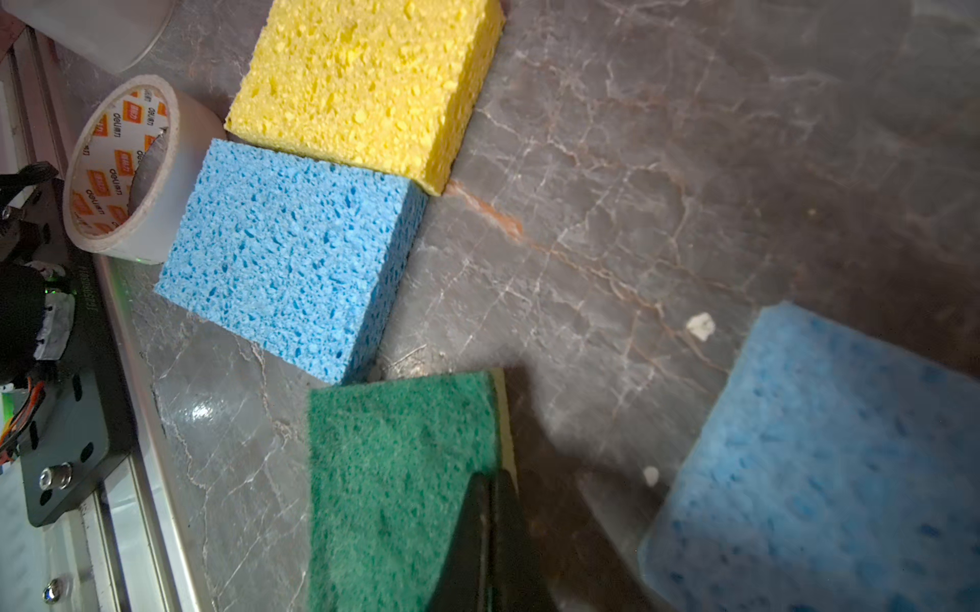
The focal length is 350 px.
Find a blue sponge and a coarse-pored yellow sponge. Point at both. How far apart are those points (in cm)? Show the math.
Blue sponge: pixel (284, 264), depth ≈ 13.7 cm
Coarse-pored yellow sponge: pixel (362, 81), depth ≈ 14.1 cm
Offset in the image plane ≈ 7.6 cm
Depth offset = 14.1 − 13.7 = 0.4 cm
Straight-line distance = √(offset in the image plane² + depth offset²) = √(7.6² + 0.4²) = 7.6 cm
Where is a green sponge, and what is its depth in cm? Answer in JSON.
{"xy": [403, 438], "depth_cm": 10.8}
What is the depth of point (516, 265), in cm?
12.5
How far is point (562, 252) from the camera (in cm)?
12.0
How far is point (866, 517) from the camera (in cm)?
7.7
